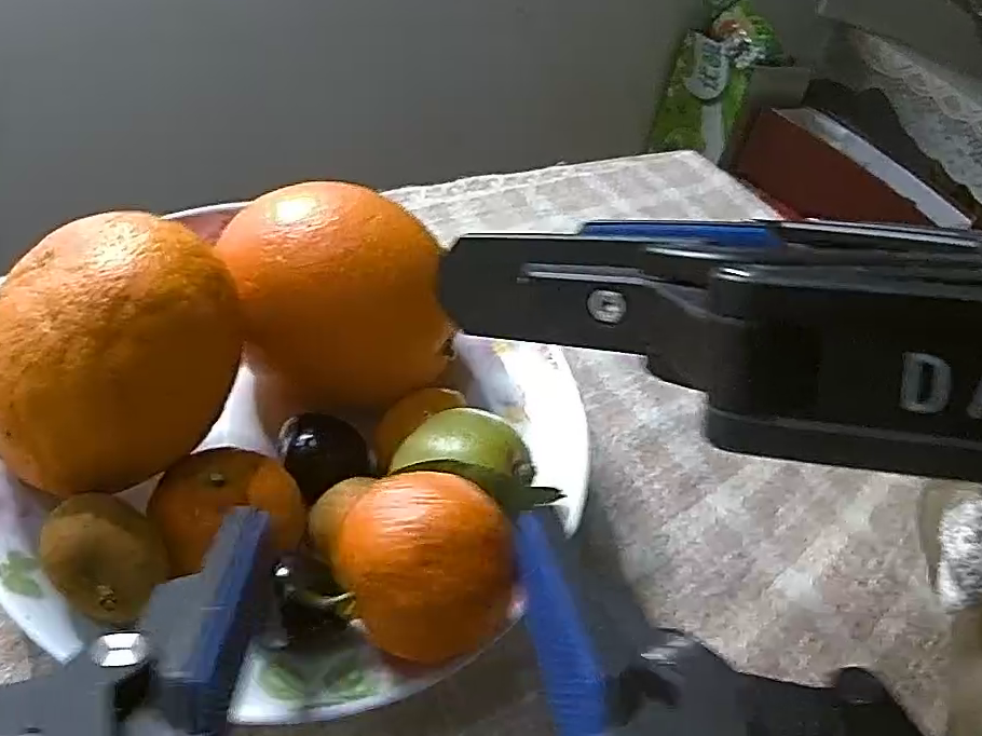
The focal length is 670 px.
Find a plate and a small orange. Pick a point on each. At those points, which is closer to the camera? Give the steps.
Plate: at (524, 381), depth ~ 19.5 cm
Small orange: at (422, 547), depth ~ 11.4 cm
Comparison: 11.4 < 19.5
Closer: small orange
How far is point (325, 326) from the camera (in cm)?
17.0
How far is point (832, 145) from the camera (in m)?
0.640
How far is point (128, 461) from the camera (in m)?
0.134
